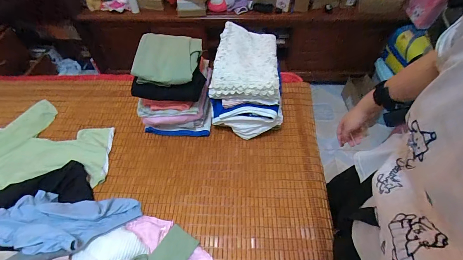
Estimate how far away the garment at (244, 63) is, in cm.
94.6
